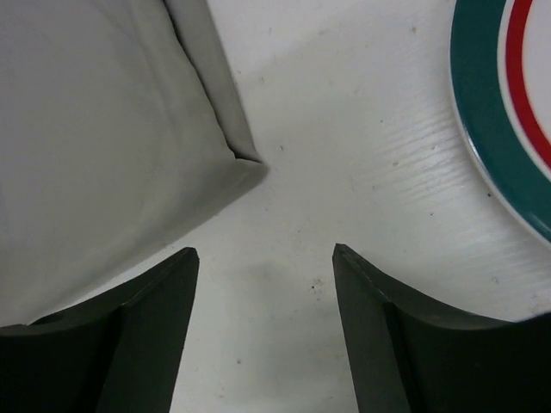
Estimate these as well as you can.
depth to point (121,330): 7.8 cm
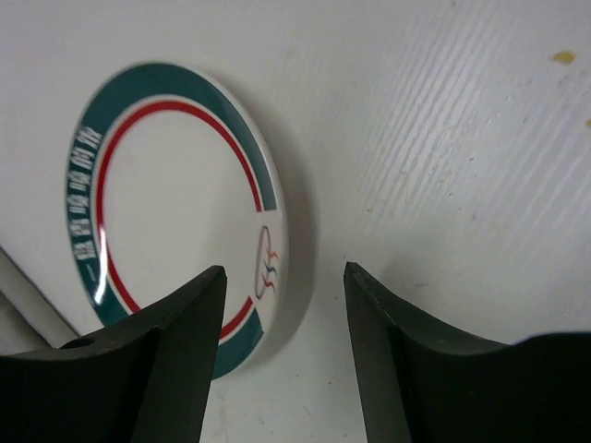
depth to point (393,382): 7.5 cm
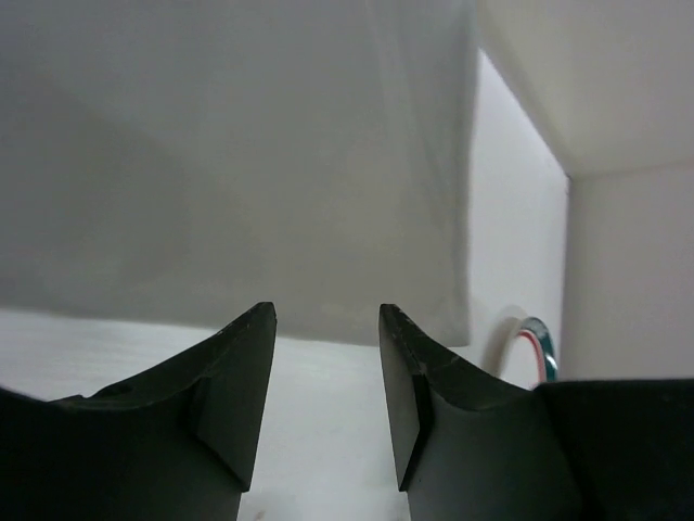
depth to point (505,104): 52.6 cm
